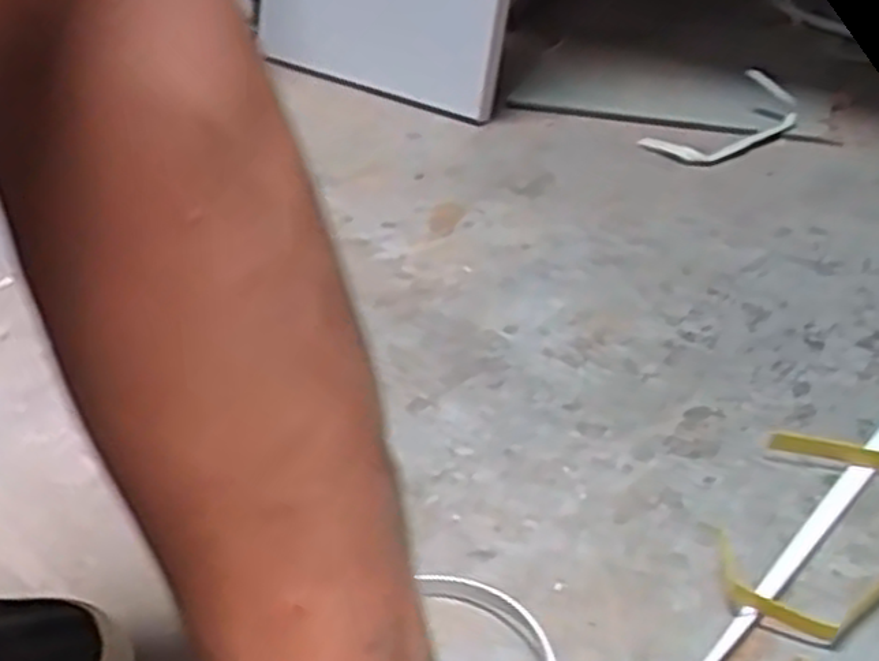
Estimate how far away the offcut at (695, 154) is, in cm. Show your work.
Edges: (637, 144), (796, 102)
Physical size ≈ 15.1 cm
Size in pixels = √((796 − 637)² + (144 − 102)²) = 164 px
Focal length ≈ 940 px
Distance = focal length × physical size / size in pixels = 940 × 15.1 / 164 = 86.5 cm
